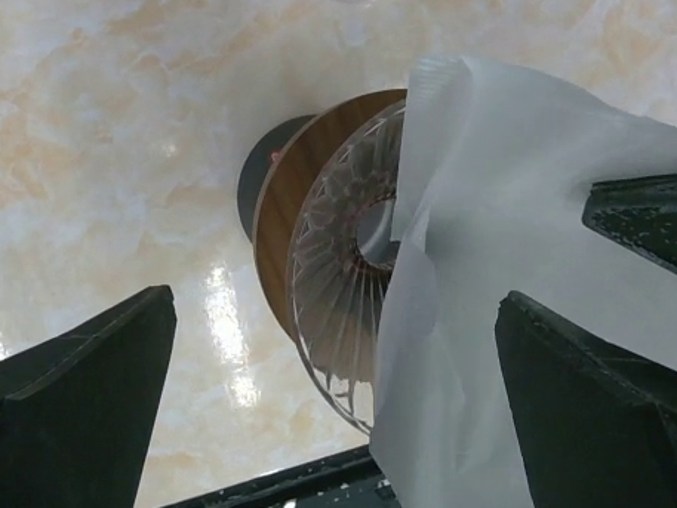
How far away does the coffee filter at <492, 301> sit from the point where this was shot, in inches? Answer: 5.9 in
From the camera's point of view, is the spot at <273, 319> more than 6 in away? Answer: yes
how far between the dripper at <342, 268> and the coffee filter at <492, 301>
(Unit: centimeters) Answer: 5.3 cm
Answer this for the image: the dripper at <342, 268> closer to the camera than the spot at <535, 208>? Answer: no
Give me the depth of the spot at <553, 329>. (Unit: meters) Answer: 0.114 m
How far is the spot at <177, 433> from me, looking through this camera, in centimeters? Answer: 34.0 cm
